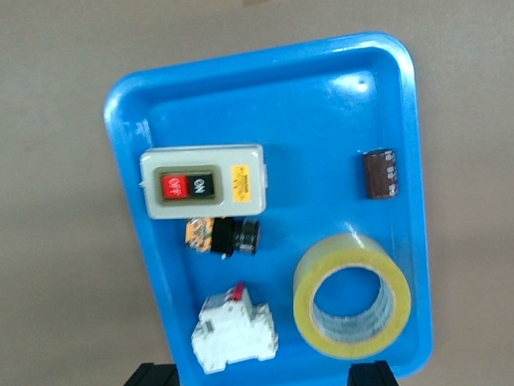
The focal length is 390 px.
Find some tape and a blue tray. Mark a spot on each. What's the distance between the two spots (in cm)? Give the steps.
Tape: pixel (359, 335), depth ≈ 38.3 cm
Blue tray: pixel (323, 101), depth ≈ 35.1 cm
Gap across the image ≈ 22.5 cm
Depth gap = 38.3 - 35.1 = 3.2 cm
Straight-line distance = √(gap across the image² + depth gap²) = √(22.5² + 3.2²) = 22.7 cm
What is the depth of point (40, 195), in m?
0.370
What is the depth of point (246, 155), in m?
0.314
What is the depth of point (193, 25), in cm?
33.1
